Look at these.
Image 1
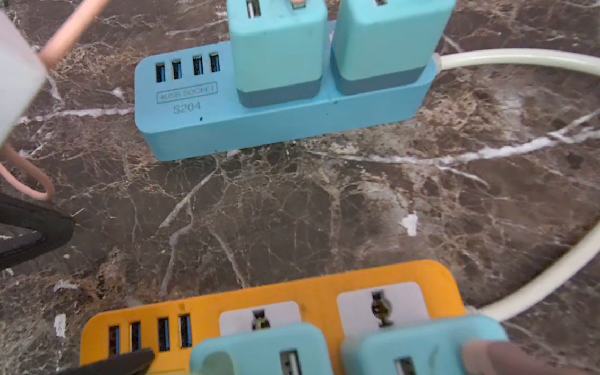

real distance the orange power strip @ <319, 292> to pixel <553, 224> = 13 cm
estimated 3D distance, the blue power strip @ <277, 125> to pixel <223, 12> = 11 cm
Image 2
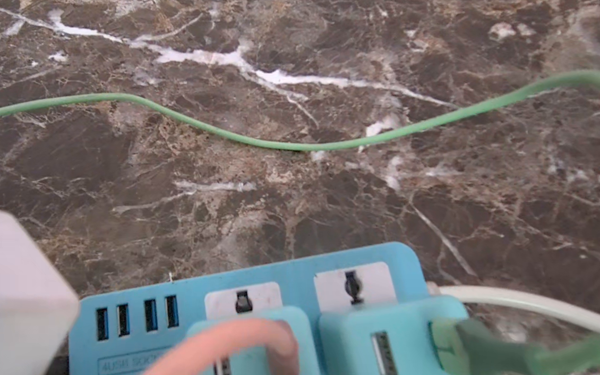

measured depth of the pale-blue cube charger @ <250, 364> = 11 cm
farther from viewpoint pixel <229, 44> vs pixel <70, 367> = Pixel <229, 44>
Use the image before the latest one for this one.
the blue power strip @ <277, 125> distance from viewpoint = 20 cm
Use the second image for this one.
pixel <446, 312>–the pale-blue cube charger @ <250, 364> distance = 6 cm
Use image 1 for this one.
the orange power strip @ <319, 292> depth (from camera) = 15 cm
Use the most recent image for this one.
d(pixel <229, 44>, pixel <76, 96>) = 10 cm
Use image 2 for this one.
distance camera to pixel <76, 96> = 20 cm
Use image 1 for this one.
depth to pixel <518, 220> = 20 cm
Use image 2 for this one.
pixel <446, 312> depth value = 12 cm
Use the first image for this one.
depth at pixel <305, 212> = 20 cm
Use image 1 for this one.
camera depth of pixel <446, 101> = 23 cm
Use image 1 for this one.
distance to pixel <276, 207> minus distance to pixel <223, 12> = -5 cm
